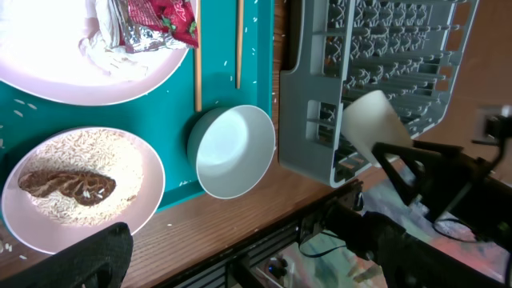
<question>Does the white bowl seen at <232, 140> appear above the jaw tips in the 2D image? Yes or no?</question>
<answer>Yes.</answer>
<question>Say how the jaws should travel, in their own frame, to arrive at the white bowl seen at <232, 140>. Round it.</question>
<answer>It's 3cm left, 8cm down and 25cm forward.</answer>
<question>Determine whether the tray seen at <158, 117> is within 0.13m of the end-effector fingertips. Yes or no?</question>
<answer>No</answer>
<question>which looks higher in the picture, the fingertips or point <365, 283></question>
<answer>The fingertips are higher in the picture.</answer>
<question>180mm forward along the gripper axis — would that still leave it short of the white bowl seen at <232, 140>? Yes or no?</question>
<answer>Yes</answer>
